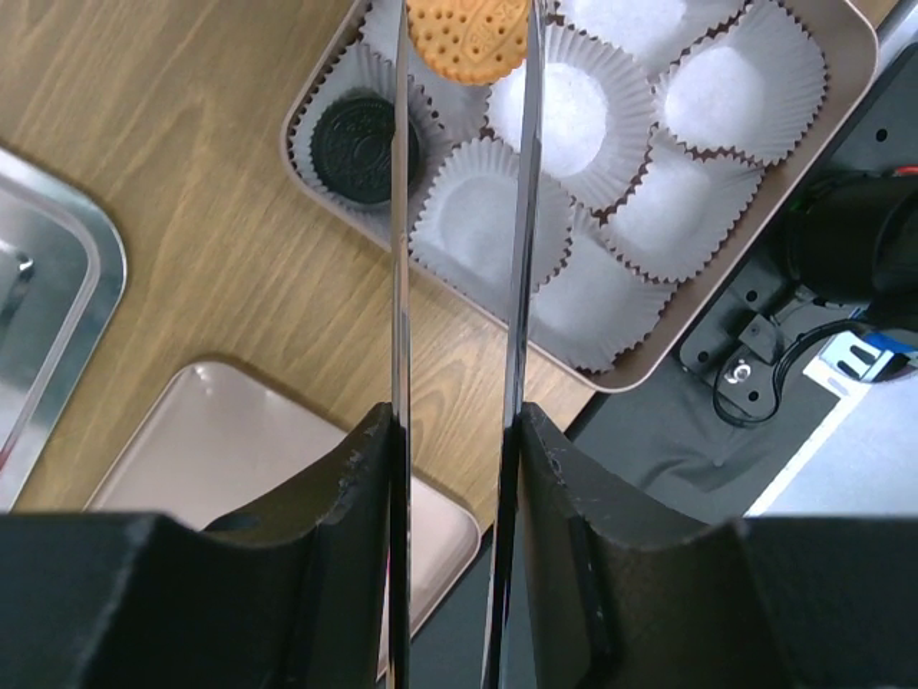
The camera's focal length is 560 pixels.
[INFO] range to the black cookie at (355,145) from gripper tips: 15 cm
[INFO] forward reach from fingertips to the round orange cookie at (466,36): 12 cm
